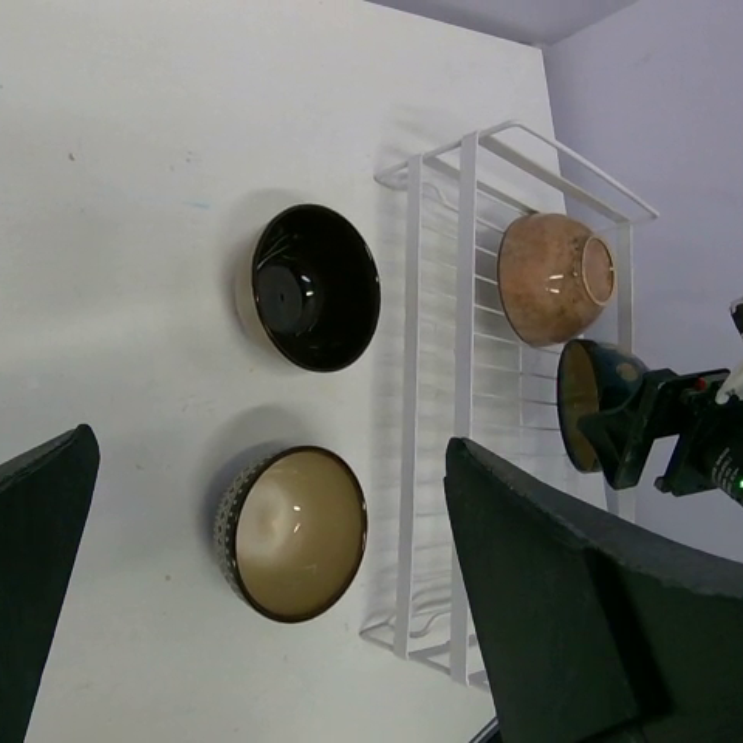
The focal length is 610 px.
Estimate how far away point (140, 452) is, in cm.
38.4
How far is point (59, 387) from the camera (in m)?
0.354
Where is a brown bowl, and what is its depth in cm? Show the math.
Location: (554, 263)
Opposite edges: (557, 214), (557, 342)
Size in the image = 342 - 214 = 128 px
Actual size ≈ 11.9 cm
Distance from the camera = focal length * actual size / size in the image = 610 * 11.9 / 128 = 56.7 cm
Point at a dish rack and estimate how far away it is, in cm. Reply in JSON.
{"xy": [486, 372], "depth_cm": 62.0}
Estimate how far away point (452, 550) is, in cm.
57.4
